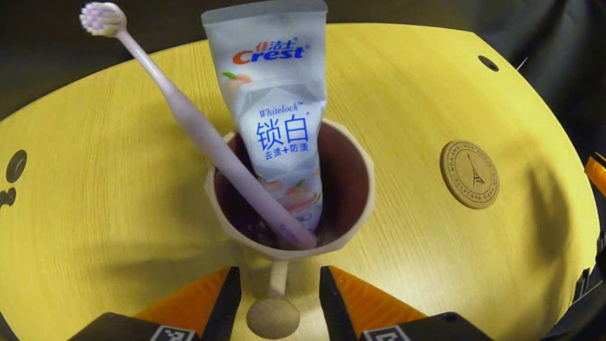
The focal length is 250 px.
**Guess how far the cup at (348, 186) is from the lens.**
13.9 centimeters.

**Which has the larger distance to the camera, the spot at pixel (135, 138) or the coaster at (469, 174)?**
The coaster at (469, 174).

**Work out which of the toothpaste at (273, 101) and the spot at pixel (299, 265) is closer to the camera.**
The toothpaste at (273, 101).

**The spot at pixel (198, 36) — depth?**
24.8 centimeters.

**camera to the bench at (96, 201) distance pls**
16.2 centimeters.

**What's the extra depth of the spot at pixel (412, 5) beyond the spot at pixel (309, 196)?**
16.2 centimeters.

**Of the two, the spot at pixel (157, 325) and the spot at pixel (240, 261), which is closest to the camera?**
The spot at pixel (157, 325).

